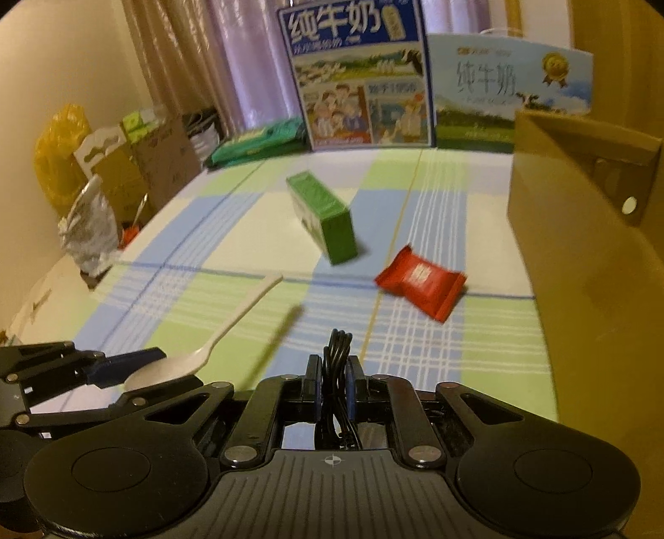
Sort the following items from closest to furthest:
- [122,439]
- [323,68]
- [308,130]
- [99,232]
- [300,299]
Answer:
1. [122,439]
2. [300,299]
3. [323,68]
4. [308,130]
5. [99,232]

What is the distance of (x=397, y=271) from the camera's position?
267 millimetres

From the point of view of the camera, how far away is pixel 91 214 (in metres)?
0.887

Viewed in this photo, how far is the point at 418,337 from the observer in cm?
23.5

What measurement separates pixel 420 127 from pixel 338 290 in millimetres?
340

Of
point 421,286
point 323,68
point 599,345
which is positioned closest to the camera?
point 599,345

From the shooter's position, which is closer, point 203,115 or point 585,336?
point 585,336

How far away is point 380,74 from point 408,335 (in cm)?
40.4

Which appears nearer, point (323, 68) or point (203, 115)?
point (323, 68)

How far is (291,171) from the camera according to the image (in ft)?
1.665

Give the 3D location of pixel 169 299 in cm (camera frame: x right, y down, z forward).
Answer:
(-18.7, 3.2, 32.7)

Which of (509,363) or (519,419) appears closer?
(519,419)

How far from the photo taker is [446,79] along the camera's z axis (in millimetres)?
396

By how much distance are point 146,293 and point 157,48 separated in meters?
1.784

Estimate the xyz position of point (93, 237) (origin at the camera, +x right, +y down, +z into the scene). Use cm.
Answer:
(-87.1, -13.2, 90.6)

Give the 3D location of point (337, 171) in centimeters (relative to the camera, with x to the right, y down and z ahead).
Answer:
(0.9, -15.4, 47.5)

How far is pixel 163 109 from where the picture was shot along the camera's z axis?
1190mm

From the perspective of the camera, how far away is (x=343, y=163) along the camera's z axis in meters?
0.495

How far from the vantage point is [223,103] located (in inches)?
54.72

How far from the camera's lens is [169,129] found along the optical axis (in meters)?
1.113

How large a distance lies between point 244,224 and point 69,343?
0.289m

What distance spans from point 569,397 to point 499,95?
1.427 ft

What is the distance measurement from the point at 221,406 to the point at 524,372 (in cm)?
21.0
